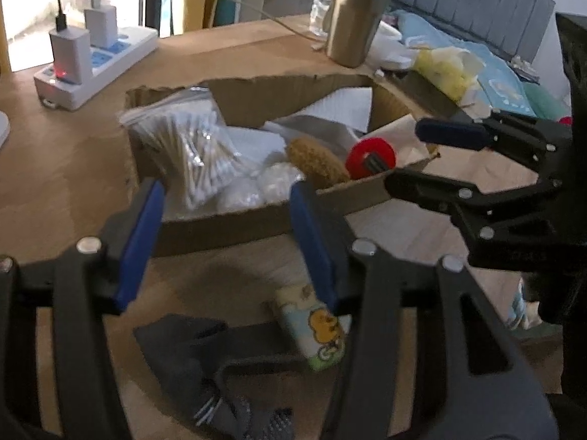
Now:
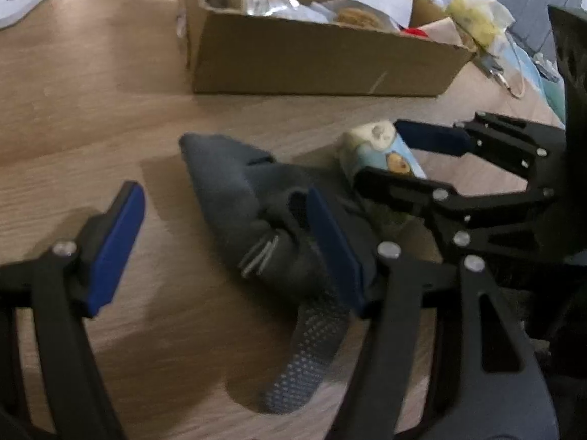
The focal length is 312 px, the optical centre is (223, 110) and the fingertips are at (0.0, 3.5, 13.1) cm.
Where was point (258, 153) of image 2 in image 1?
[206, 324]
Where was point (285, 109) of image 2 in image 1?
[238, 261]
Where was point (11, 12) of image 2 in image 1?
out of view
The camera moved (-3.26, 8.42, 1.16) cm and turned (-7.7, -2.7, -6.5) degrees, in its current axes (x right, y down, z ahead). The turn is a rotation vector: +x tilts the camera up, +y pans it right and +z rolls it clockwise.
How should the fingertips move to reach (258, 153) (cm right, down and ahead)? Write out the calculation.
Same point in image 1: (206, 324)
Lens distortion: too large to triangulate
Depth ≈ 16.1 cm
Right of the camera = (x - centre x) × depth / focal length = (258 - 223) × 16.1 / 312 = 1.8 cm
Down from the camera = (y - centre y) × depth / focal length = (153 - 110) × 16.1 / 312 = 2.2 cm
From the fingertips = (right, down, depth) - fingertips = (1.8, 2.2, 16.1) - (0.0, 3.5, 13.1) = (1.8, -1.3, 3.0) cm
Would closing now pinch that exact spot? no
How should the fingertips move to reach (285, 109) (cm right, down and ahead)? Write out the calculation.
Same point in image 1: (238, 261)
Lens distortion: too large to triangulate
Depth ≈ 21.3 cm
Right of the camera = (x - centre x) × depth / focal length = (285 - 223) × 21.3 / 312 = 4.2 cm
Down from the camera = (y - centre y) × depth / focal length = (109 - 110) × 21.3 / 312 = -0.1 cm
From the fingertips = (right, down, depth) - fingertips = (4.2, -0.1, 21.3) - (0.0, 3.5, 13.1) = (4.2, -3.6, 8.2) cm
Would closing now pinch that exact spot? no
